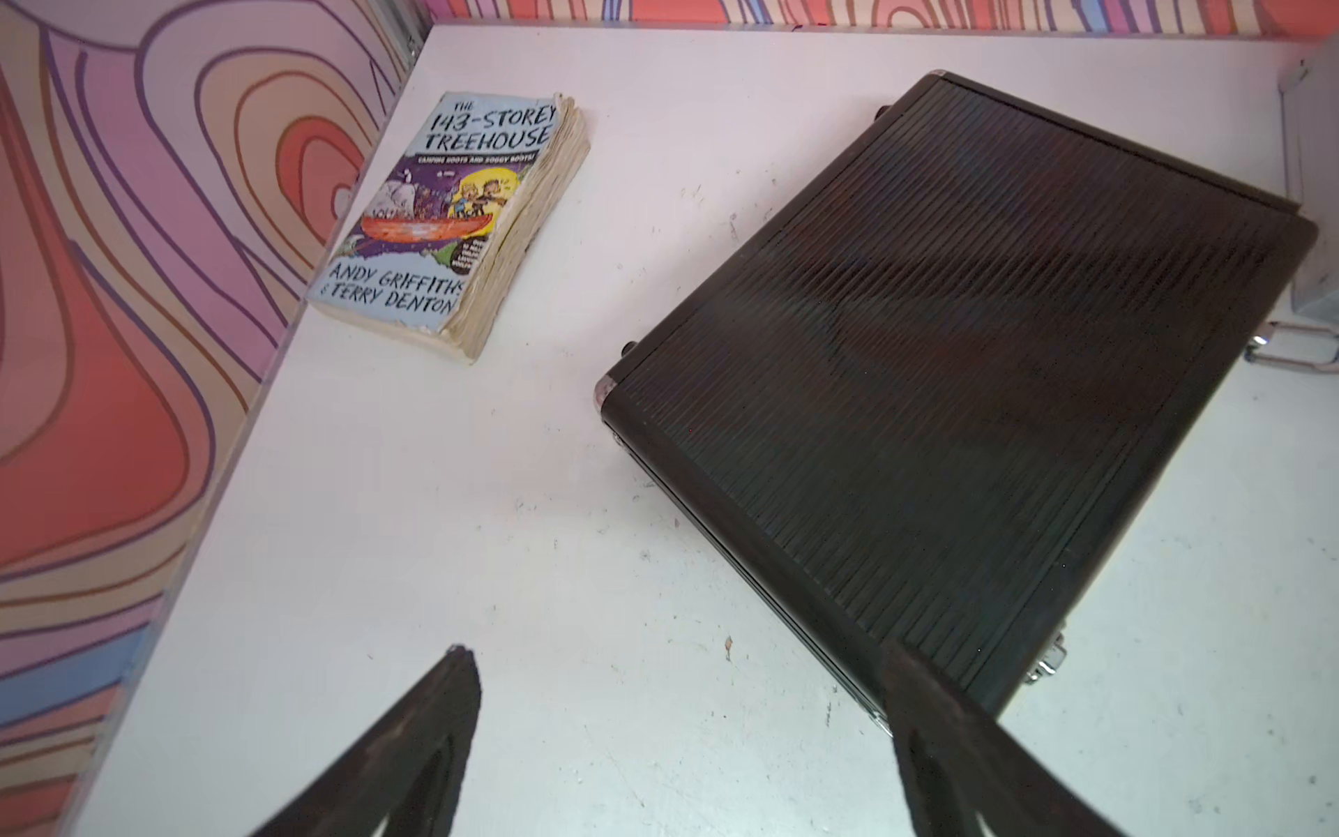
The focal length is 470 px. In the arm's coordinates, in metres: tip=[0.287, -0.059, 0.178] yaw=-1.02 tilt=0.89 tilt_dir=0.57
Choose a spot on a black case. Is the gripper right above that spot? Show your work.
Black case: at (978, 363)
Where the gripper would land: (679, 651)
Offset right in the picture ≈ 0.140 m
Offset up in the picture ≈ 0.116 m
Picture right, in the arm's axes = (cos(yaw), sin(yaw)) = (cos(-1.02), sin(-1.02)) = (0.523, -0.852)
Picture up, in the arm's axes = (-sin(yaw), cos(yaw)) = (0.852, 0.523)
Move = offset right * picture right + offset up * picture up = 0.140 * (0.523, -0.852) + 0.116 * (0.852, 0.523) = (0.172, -0.059) m
Target = tip + move = (0.287, -0.059) + (0.172, -0.059) = (0.459, -0.118) m
Distance to move = sqrt(0.172^2 + (-0.059)^2) = 0.182 m
Lined up (within 0.02 m)? 0.182 >= 0.02, so no
